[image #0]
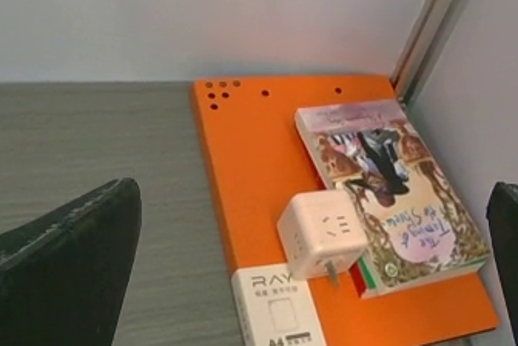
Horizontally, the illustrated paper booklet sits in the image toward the right.
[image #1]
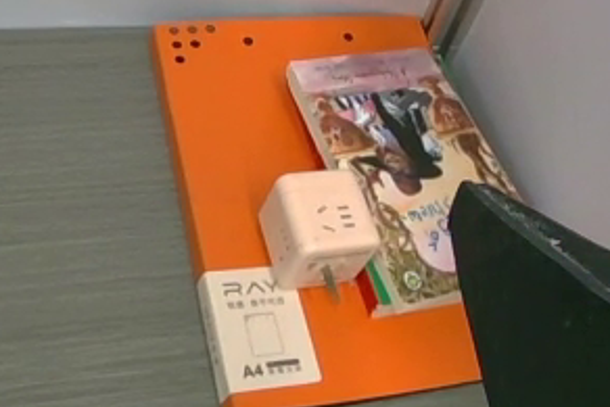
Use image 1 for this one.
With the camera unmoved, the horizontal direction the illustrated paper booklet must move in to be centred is left.
